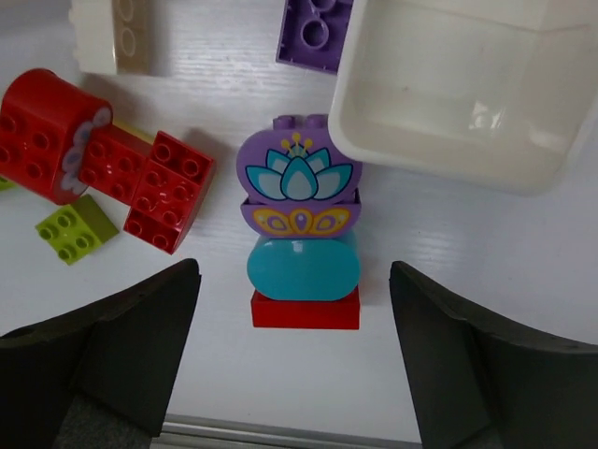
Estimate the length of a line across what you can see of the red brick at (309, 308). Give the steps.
Physical size ~ 6.2 cm
Edges: (251, 308), (359, 308)
Size in pixels = 359 - 251 = 108 px
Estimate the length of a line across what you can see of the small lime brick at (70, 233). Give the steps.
Physical size ~ 3.8 cm
Edges: (52, 248), (102, 210)
Size in pixels = sqrt((102 - 52)**2 + (248 - 210)**2) = 63 px
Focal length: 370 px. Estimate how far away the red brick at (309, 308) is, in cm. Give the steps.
Depth = focal length * physical size / size in pixels = 370 * 6.2 / 108 = 21.2 cm
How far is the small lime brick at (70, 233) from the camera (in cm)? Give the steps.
Depth = focal length * physical size / size in pixels = 370 * 3.8 / 63 = 22.3 cm
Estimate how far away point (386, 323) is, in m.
0.247
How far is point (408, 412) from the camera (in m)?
0.274
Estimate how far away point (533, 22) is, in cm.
17.6
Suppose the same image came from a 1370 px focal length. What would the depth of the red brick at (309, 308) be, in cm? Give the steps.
Depth = focal length * physical size / size in pixels = 1370 * 6.2 / 108 = 78.6 cm
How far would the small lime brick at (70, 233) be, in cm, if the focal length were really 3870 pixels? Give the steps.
Depth = focal length * physical size / size in pixels = 3870 * 3.8 / 63 = 233.4 cm
